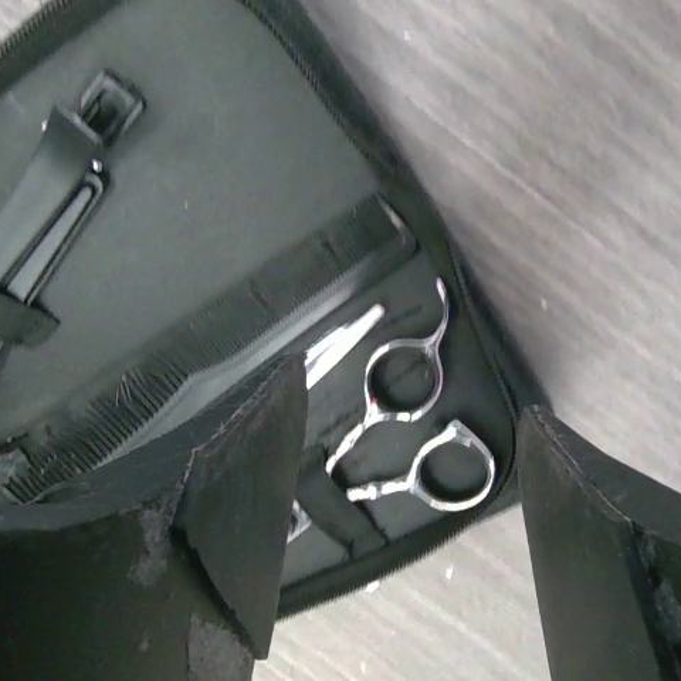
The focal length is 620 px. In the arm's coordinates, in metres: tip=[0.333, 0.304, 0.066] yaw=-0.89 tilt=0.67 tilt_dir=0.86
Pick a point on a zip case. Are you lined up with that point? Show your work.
Zip case: at (141, 220)
Going straight down, the gripper lands at: (430, 360)
Offset right in the picture: about -0.096 m
Offset up in the picture: about 0.044 m
Picture right, in the arm's axes = (cos(yaw), sin(yaw)) = (cos(-0.89), sin(-0.89)) = (0.629, -0.777)
Picture up, in the arm's axes = (-sin(yaw), cos(yaw)) = (0.777, 0.629)
Move = offset right * picture right + offset up * picture up = -0.096 * (0.629, -0.777) + 0.044 * (0.777, 0.629) = (-0.026, 0.102) m
Target = tip + move = (0.333, 0.304) + (-0.026, 0.102) = (0.307, 0.406) m
Distance to move = sqrt((-0.026)^2 + 0.102^2) = 0.105 m
Lined up (within 0.02 m)? 0.105 >= 0.02, so no
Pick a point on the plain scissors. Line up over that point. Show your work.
Plain scissors: at (453, 436)
Going straight down, the gripper lands at: (430, 360)
Offset right in the picture: about 0.008 m
Offset up in the picture: about -0.026 m
Picture right, in the arm's axes = (cos(yaw), sin(yaw)) = (cos(-0.89), sin(-0.89)) = (0.629, -0.777)
Picture up, in the arm's axes = (-sin(yaw), cos(yaw)) = (0.777, 0.629)
Move = offset right * picture right + offset up * picture up = 0.008 * (0.629, -0.777) + (-0.026) * (0.777, 0.629) = (-0.015, -0.023) m
Target = tip + move = (0.333, 0.304) + (-0.015, -0.023) = (0.318, 0.281) m
Distance to move = sqrt((-0.015)^2 + (-0.023)^2) = 0.027 m
Already lined up (within 0.02 m)? 0.027 >= 0.02, so no
